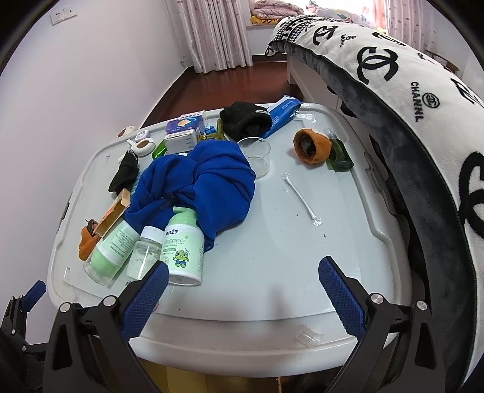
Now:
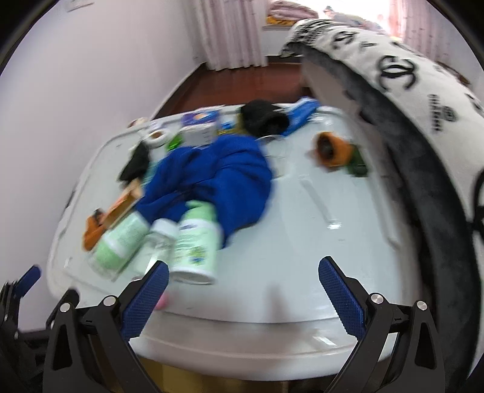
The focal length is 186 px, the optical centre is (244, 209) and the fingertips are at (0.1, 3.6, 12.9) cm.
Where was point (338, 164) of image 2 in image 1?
[320, 160]
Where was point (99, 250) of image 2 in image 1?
[94, 259]
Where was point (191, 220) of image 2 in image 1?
[174, 226]
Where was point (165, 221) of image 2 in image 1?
[153, 227]
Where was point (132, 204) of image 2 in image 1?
[121, 213]
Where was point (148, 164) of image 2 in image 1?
[138, 172]
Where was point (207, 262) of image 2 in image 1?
[190, 264]
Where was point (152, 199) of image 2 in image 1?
[138, 208]
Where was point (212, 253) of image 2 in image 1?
[194, 256]
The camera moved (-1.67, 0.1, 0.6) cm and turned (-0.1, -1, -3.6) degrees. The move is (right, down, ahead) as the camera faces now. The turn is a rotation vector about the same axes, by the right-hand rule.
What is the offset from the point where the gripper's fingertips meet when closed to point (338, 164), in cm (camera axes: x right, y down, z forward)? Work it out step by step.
Same point in image 1: (320, 160)
Lens distortion: too large to triangulate
Estimated depth ≈ 23.2 cm
Right of the camera ≈ 13.4 cm
Down from the camera ≈ -6.3 cm
Offset = (right, down, depth) - fingertips = (13.4, -6.3, 23.2) - (0.1, 3.6, 12.9) = (13.3, -9.9, 10.3) cm
Is that point where the fingertips would close? no
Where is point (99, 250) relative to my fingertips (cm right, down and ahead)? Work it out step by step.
Same point in image 1: (94, 259)
Lens distortion: too large to triangulate
Estimated depth ≈ 17.8 cm
Right of the camera ≈ -18.3 cm
Down from the camera ≈ 5.3 cm
Offset = (right, down, depth) - fingertips = (-18.3, 5.3, 17.8) - (0.1, 3.6, 12.9) = (-18.4, 1.7, 4.9) cm
Is that point where the fingertips would close? no
